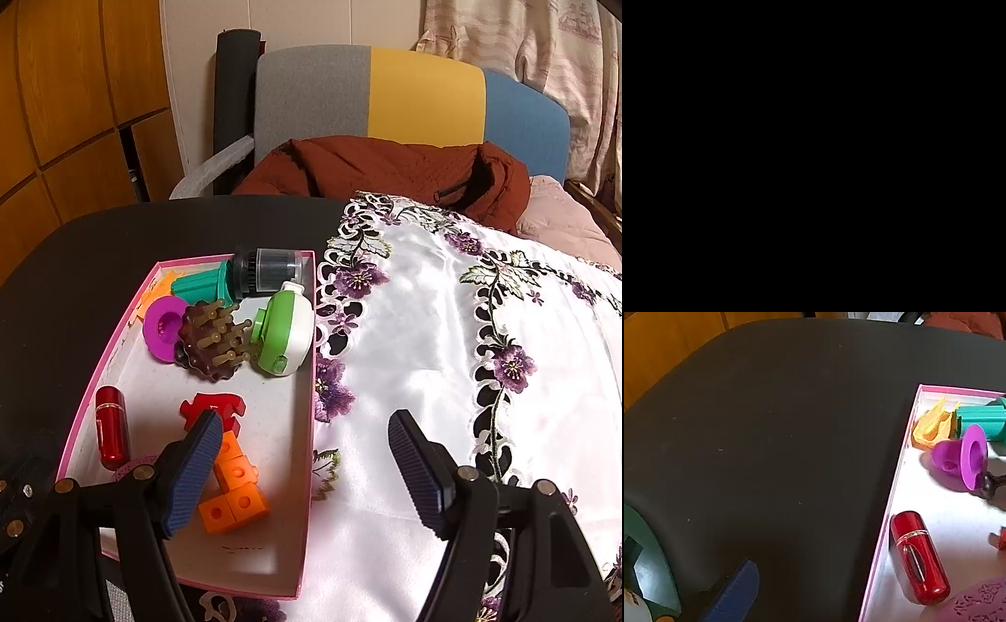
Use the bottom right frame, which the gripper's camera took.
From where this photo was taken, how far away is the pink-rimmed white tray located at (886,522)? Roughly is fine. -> Approximately 22 centimetres.
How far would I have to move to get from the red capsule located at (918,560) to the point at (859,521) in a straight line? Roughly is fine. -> Approximately 7 centimetres.
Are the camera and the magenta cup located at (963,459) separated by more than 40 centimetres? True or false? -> False.
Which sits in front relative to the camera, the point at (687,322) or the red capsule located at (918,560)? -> The red capsule located at (918,560).
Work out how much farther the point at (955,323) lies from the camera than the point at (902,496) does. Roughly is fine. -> Approximately 41 centimetres.
